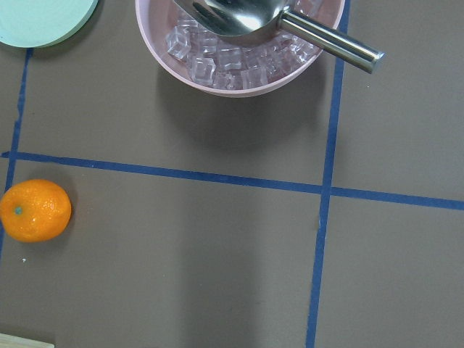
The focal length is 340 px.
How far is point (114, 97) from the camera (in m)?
0.428
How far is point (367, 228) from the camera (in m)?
0.380
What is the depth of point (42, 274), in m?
0.424
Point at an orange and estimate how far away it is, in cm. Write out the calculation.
Location: (36, 206)
Edges: (35, 179), (35, 241)
Size in pixels = 241 - 179 = 62 px
Physical size: about 7.3 cm
Depth = focal length * physical size / size in pixels = 340 * 7.3 / 62 = 40.0 cm
